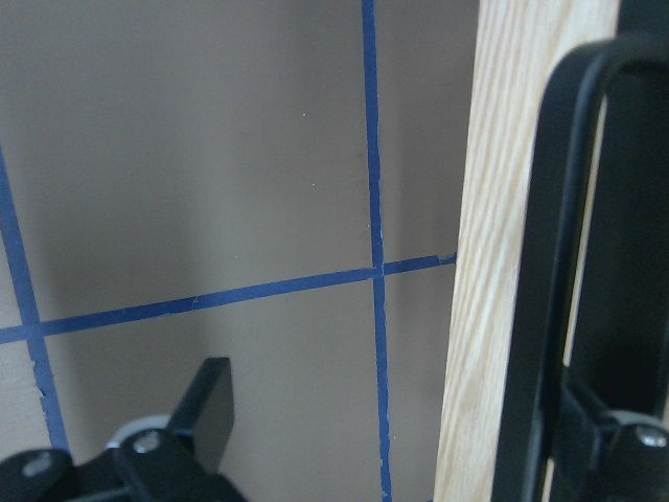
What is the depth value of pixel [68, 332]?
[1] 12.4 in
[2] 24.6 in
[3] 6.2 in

[1]

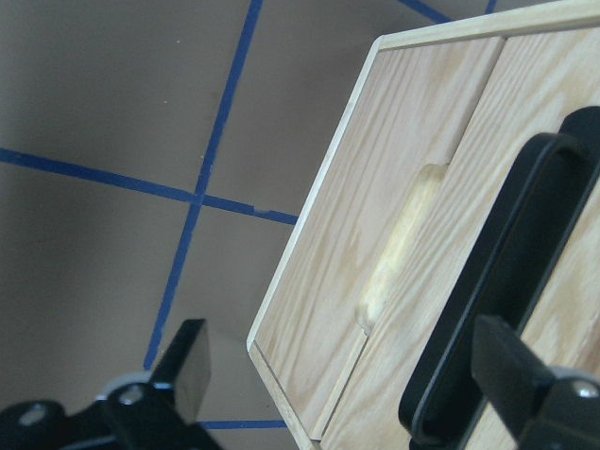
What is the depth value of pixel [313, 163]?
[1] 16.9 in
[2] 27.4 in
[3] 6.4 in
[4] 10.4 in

[1]

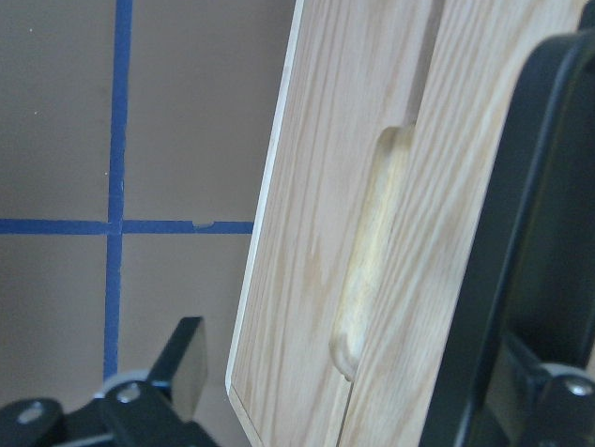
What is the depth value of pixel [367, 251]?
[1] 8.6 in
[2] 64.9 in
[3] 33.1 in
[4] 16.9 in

[1]

